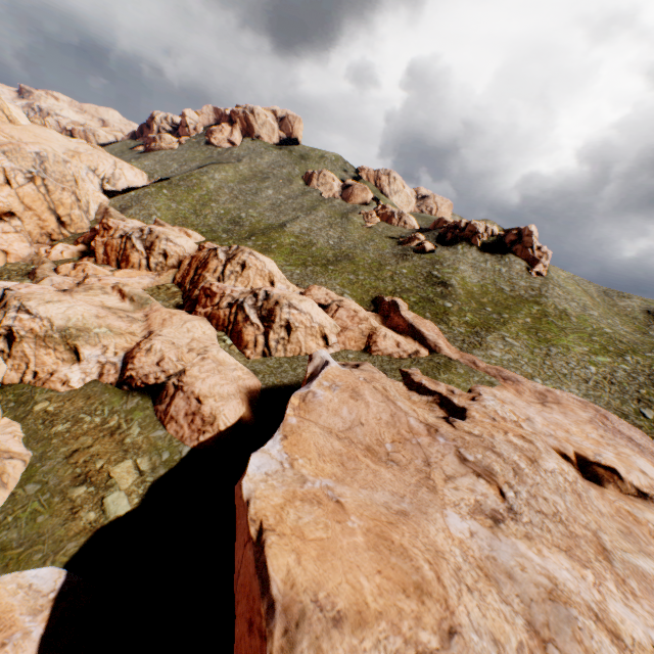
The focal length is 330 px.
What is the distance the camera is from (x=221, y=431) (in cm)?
2627

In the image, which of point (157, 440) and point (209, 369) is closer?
point (157, 440)

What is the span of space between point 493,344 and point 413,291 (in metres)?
18.0

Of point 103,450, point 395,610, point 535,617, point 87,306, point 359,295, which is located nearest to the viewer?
point 395,610

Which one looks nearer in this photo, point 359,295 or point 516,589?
point 516,589

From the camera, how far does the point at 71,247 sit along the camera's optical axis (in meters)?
57.9

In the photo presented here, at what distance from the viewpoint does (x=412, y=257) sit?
233 feet

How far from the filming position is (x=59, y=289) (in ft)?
148

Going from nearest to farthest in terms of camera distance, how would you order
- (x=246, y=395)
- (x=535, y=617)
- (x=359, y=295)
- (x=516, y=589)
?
(x=535, y=617) < (x=516, y=589) < (x=246, y=395) < (x=359, y=295)

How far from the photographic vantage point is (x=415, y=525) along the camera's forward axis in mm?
14516

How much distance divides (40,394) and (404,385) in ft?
111

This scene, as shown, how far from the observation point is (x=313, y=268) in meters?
63.4

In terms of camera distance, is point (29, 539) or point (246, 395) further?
point (246, 395)

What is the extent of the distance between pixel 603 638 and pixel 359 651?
10.4 meters

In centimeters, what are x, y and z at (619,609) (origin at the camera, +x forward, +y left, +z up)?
(1395, -1249, -1205)

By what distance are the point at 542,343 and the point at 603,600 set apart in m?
37.1

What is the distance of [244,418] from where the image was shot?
28312 mm

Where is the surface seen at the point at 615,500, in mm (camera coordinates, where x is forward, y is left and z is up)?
(21766, -19215, -11529)

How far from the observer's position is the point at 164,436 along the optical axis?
87.6ft

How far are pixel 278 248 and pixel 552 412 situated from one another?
56.1 m

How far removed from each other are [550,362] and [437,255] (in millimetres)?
35491

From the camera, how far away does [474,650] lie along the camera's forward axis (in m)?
10.2

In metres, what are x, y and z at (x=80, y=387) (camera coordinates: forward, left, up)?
(30.16, 22.76, -5.61)
